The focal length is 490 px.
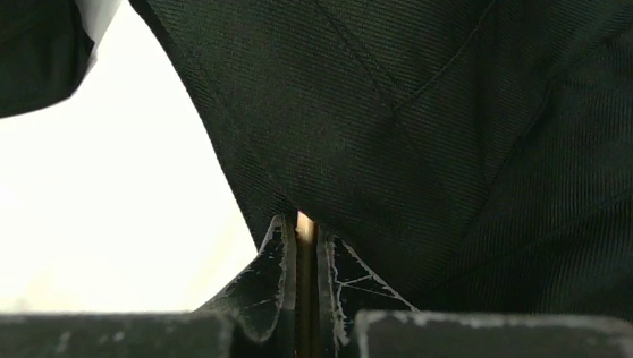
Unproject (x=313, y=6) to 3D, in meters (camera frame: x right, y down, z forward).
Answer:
(-0.001, -0.044, 0.123)

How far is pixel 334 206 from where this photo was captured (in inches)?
5.15

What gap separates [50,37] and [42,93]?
0.162 ft

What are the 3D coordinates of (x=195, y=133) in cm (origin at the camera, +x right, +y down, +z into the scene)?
(-8.2, -3.1, 33.1)

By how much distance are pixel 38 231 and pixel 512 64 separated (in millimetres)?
361

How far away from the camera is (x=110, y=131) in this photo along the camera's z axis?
0.37m

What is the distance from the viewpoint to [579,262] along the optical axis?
0.621 feet

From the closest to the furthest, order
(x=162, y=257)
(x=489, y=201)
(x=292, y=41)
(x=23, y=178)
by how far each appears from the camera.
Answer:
(x=292, y=41), (x=489, y=201), (x=162, y=257), (x=23, y=178)

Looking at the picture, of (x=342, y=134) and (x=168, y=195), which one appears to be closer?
(x=342, y=134)

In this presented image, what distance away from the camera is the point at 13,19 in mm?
380

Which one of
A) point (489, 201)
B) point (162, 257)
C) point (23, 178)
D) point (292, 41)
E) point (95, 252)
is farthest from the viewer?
point (23, 178)

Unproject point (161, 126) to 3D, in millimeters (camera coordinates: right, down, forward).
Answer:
(-110, -38, 348)

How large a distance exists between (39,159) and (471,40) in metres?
0.38

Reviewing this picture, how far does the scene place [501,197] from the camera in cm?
19.7

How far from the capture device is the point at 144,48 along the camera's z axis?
0.38m

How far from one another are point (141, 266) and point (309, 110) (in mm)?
237

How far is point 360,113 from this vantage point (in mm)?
128

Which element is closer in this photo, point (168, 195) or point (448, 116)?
point (448, 116)

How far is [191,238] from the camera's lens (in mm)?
308

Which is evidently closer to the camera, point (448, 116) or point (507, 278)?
point (448, 116)

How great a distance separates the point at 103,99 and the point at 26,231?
0.399ft

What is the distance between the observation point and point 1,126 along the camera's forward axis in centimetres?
44.7

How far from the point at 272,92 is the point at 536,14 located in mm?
117
